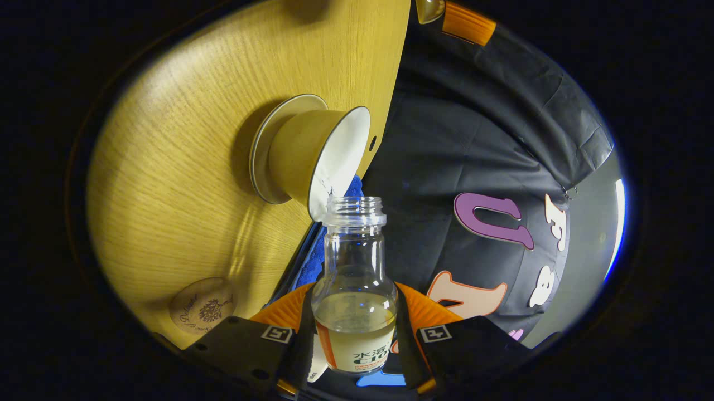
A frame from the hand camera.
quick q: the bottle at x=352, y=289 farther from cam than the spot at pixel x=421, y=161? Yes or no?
no
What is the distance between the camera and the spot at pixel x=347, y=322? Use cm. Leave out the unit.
8.2
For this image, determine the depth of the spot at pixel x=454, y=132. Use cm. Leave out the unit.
48.5
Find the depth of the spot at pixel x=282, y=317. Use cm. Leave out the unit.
7.4
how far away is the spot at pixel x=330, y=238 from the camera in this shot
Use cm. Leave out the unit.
9.8
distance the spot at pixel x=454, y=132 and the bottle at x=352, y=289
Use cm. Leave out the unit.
67.7
